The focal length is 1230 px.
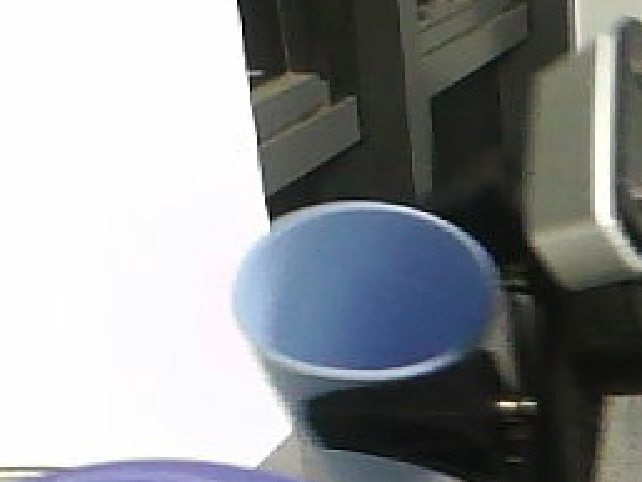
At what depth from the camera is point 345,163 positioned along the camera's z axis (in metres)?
1.858

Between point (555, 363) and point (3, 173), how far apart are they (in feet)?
1.243

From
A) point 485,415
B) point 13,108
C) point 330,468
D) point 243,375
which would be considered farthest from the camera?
point 243,375

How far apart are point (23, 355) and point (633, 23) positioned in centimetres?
41.7

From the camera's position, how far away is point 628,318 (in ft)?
1.150

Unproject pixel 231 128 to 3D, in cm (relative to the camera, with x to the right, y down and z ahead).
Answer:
(-6.3, -7.9, 86.5)

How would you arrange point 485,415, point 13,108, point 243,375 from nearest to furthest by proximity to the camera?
point 485,415
point 13,108
point 243,375

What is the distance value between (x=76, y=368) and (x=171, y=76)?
0.203m

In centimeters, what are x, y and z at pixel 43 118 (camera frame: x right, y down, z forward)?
(-15.2, -6.7, 67.2)

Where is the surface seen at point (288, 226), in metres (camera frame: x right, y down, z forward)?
(-0.010, -0.005, 0.372)

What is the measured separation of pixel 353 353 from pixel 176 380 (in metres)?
0.459

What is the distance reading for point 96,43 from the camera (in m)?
0.712

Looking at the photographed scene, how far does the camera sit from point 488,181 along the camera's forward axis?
0.367 m

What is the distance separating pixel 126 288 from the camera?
75.4 centimetres

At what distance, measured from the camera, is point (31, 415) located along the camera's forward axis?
670 millimetres

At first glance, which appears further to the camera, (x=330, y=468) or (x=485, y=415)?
(x=330, y=468)

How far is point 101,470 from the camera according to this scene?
0.126 metres

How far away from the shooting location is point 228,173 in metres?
0.864

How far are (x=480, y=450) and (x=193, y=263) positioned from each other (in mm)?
504

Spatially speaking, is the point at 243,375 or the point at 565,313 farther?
the point at 243,375

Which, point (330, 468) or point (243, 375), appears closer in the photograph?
point (330, 468)

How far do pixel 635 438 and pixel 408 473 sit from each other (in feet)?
1.897

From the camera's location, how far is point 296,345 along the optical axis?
0.366 metres
